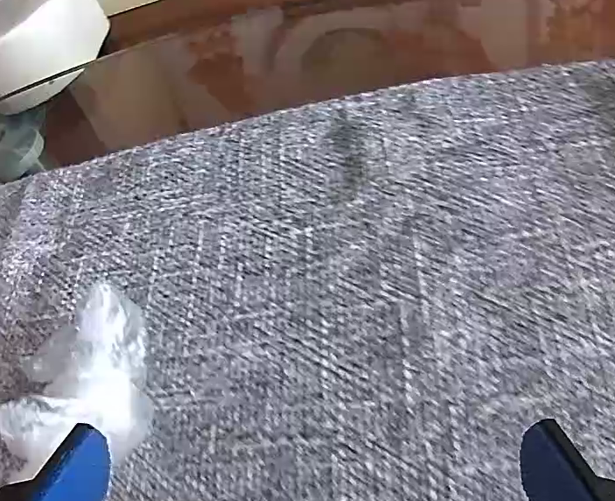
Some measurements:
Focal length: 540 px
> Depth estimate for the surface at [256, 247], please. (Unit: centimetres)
about 21 centimetres
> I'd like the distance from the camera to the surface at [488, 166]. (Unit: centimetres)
about 21 centimetres
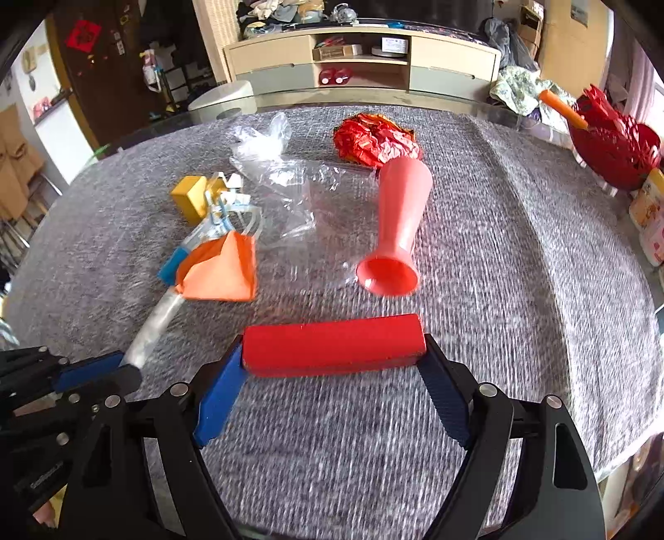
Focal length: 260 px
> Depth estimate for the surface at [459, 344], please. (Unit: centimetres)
about 12 centimetres
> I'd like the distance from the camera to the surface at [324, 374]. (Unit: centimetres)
about 11 centimetres
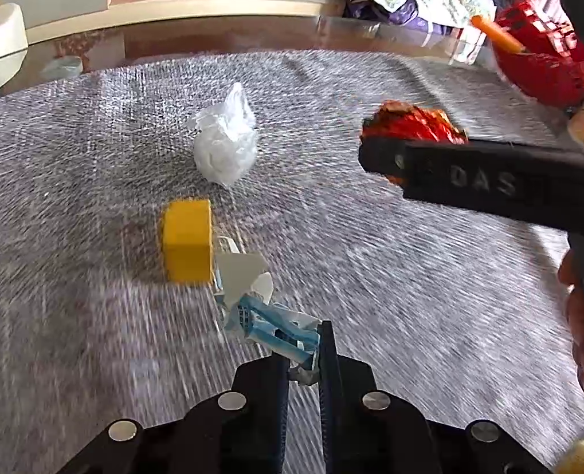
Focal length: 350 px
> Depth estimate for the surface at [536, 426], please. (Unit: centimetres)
about 15 centimetres
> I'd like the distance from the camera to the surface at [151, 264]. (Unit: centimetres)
about 17 centimetres
